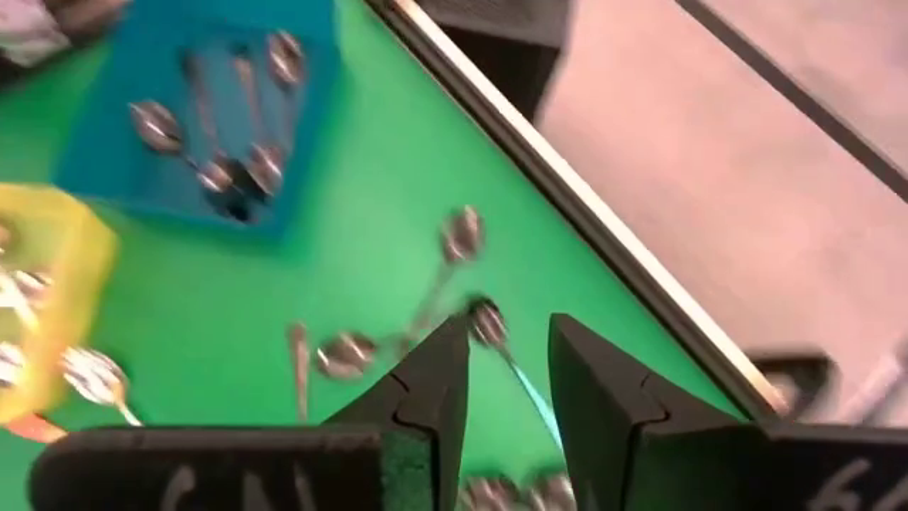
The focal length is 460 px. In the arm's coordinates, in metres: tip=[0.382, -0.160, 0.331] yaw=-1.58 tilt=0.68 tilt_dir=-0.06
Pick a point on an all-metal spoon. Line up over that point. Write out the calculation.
All-metal spoon: pixel (92, 374)
Spot straight below the gripper: (453, 390)
Error right in the image ≈ -0.309 m
Error up in the image ≈ 0.009 m
Image right, in the arm's axes = (cos(yaw), sin(yaw)) = (cos(-1.58), sin(-1.58)) = (-0.009, -1.000)
Image up, in the arm's axes = (-sin(yaw), cos(yaw)) = (1.000, -0.009)
Move = error right * image right + error up * image up = -0.309 * (-0.009, -1.000) + 0.009 * (1.000, -0.009) = (0.012, 0.309) m
New position = tip + move = (0.382, -0.160) + (0.012, 0.309) = (0.394, 0.149) m
Length of the move = sqrt(0.012^2 + 0.309^2) = 0.309 m
Lined up before the move (within 0.02 m)? 0.309 >= 0.02, so no
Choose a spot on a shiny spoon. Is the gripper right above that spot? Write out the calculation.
Shiny spoon: pixel (497, 488)
Spot straight below the gripper: (453, 390)
Error right in the image ≈ 0.041 m
Error up in the image ≈ -0.083 m
Image right, in the arm's axes = (cos(yaw), sin(yaw)) = (cos(-1.58), sin(-1.58)) = (-0.009, -1.000)
Image up, in the arm's axes = (-sin(yaw), cos(yaw)) = (1.000, -0.009)
Move = error right * image right + error up * image up = 0.041 * (-0.009, -1.000) + (-0.083) * (1.000, -0.009) = (-0.083, -0.040) m
New position = tip + move = (0.382, -0.160) + (-0.083, -0.040) = (0.299, -0.200) m
Length of the move = sqrt((-0.083)^2 + (-0.040)^2) = 0.092 m
Lined up (within 0.02 m)? 0.092 >= 0.02, so no
